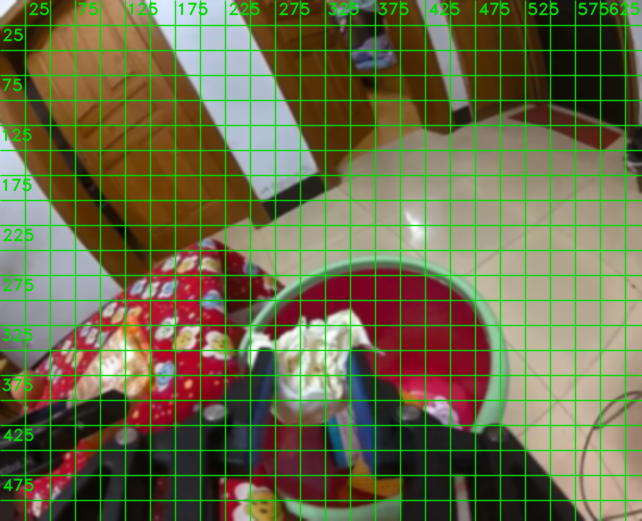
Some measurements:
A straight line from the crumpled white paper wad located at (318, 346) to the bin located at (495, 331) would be 136 millimetres long.
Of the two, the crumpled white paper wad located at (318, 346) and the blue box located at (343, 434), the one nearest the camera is the crumpled white paper wad.
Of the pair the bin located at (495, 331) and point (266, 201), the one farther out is point (266, 201).
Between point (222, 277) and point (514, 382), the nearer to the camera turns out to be point (222, 277).
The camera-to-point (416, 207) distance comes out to 1267 millimetres.
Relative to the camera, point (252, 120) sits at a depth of 1346 millimetres.
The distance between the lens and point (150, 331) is 326 millimetres.
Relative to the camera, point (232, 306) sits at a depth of 501 millimetres.
